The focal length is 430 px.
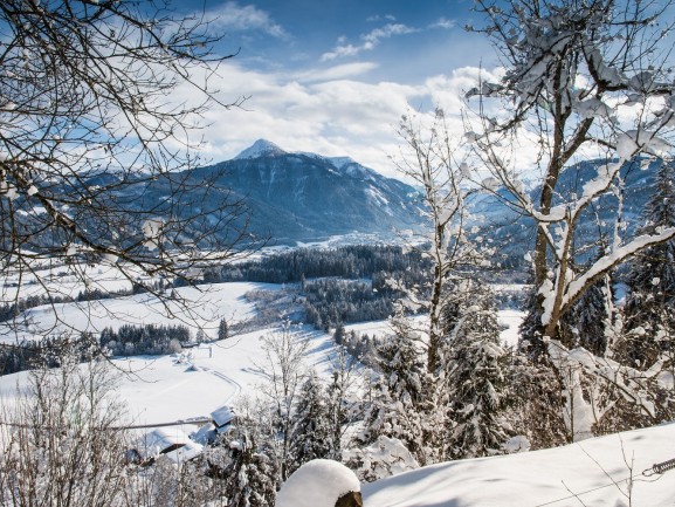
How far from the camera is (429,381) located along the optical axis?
9.40 metres

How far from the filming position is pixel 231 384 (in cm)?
7146

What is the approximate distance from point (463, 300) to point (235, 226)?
866 cm

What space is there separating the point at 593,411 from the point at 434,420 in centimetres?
416

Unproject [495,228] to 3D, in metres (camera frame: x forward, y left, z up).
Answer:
(6.48, -2.35, 0.37)

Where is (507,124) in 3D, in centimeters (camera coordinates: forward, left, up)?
(455, -177, 135)

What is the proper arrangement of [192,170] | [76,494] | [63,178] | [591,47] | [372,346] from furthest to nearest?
[372,346] → [76,494] → [591,47] → [192,170] → [63,178]

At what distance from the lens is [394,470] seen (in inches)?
327

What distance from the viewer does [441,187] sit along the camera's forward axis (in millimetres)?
9342

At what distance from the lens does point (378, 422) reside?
36.9ft

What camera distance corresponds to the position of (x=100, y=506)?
14.4 feet

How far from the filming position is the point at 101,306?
10.2ft

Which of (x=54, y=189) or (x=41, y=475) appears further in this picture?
(x=41, y=475)

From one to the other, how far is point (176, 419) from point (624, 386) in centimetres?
5833

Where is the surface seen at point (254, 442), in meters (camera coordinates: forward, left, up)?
(17.76, 3.41, -7.73)

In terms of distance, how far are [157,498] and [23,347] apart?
4685 mm

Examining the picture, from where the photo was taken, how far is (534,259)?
5618 millimetres

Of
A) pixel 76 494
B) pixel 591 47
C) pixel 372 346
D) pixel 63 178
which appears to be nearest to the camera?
pixel 63 178

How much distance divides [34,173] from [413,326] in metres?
8.51

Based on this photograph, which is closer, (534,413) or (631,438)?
(631,438)

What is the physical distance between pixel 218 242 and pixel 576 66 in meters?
3.41

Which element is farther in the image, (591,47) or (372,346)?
(372,346)

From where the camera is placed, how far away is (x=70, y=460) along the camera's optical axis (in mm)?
4252
